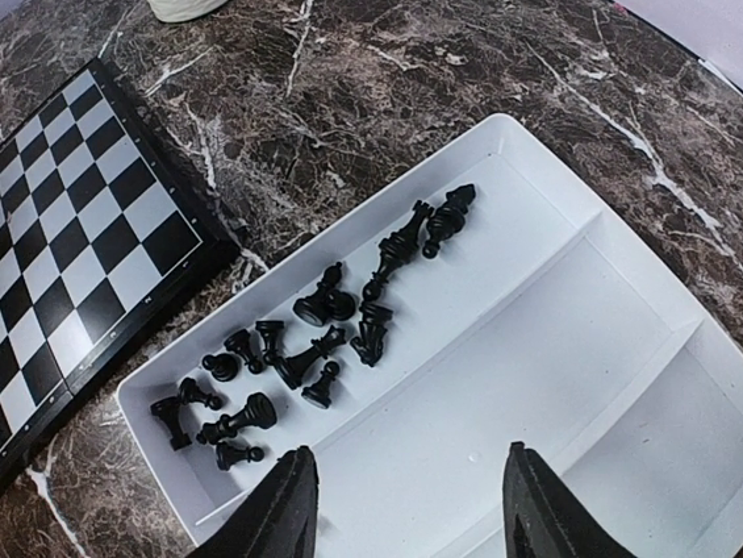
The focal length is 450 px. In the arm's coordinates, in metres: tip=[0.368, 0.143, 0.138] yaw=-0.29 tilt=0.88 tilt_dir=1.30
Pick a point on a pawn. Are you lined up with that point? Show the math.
Pawn: pixel (229, 456)
Spot straight below the gripper: (415, 455)
Offset right in the picture ~ -0.093 m
Offset up in the picture ~ -0.006 m
Picture right, in the arm's axes = (cos(yaw), sin(yaw)) = (cos(-0.29), sin(-0.29)) = (0.958, -0.286)
Picture up, in the arm's axes = (-sin(yaw), cos(yaw)) = (0.286, 0.958)
Move = offset right * picture right + offset up * picture up = -0.093 * (0.958, -0.286) + (-0.006) * (0.286, 0.958) = (-0.091, 0.021) m
Target = tip + move = (0.368, 0.143) + (-0.091, 0.021) = (0.277, 0.164) m
Length of the move = sqrt((-0.091)**2 + 0.021**2) = 0.093 m
Lined up (within 0.02 m)? 0.093 >= 0.02, so no
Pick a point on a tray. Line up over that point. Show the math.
Tray: pixel (547, 333)
Spot straight below the gripper: (415, 455)
Offset right in the picture ~ 0.071 m
Offset up in the picture ~ 0.061 m
Picture right, in the arm's axes = (cos(yaw), sin(yaw)) = (cos(-0.29), sin(-0.29)) = (0.958, -0.286)
Picture up, in the arm's axes = (-sin(yaw), cos(yaw)) = (0.286, 0.958)
Move = offset right * picture right + offset up * picture up = 0.071 * (0.958, -0.286) + 0.061 * (0.286, 0.958) = (0.085, 0.038) m
Target = tip + move = (0.368, 0.143) + (0.085, 0.038) = (0.453, 0.181) m
Length of the move = sqrt(0.085**2 + 0.038**2) = 0.093 m
Lined up before the move (within 0.02 m)? 0.093 >= 0.02, so no
